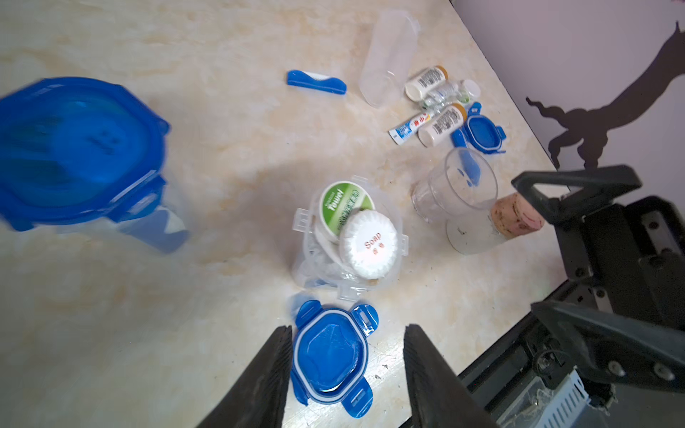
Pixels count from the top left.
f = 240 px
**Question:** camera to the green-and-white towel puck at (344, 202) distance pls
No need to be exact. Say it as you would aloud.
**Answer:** Eighteen centimetres

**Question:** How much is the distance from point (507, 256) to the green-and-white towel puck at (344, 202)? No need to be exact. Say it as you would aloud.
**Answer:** Thirty-seven centimetres

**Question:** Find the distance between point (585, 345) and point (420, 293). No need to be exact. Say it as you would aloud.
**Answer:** Eighteen centimetres

